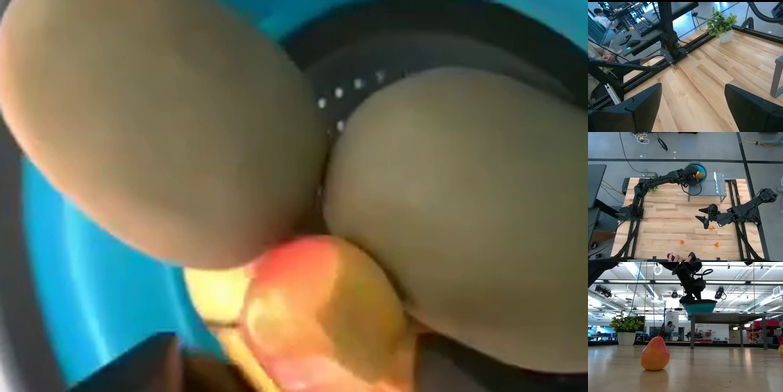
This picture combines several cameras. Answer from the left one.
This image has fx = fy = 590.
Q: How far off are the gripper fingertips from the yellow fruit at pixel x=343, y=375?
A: approx. 0.3 in
